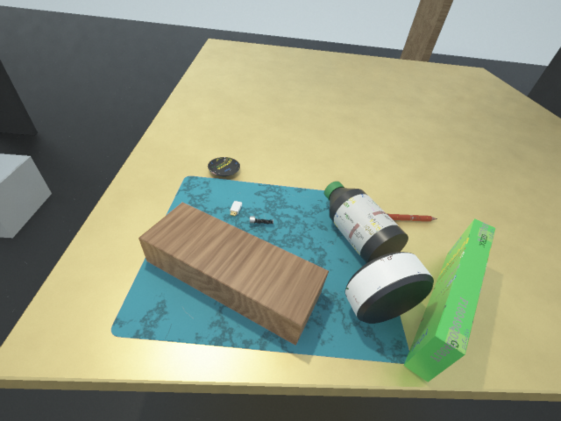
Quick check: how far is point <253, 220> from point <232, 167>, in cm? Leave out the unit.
14.1
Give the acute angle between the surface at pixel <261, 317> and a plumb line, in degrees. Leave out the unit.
0
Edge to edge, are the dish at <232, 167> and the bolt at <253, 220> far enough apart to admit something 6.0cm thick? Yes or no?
yes
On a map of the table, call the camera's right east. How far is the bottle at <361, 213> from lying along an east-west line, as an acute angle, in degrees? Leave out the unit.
65
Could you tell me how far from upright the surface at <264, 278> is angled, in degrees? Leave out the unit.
90
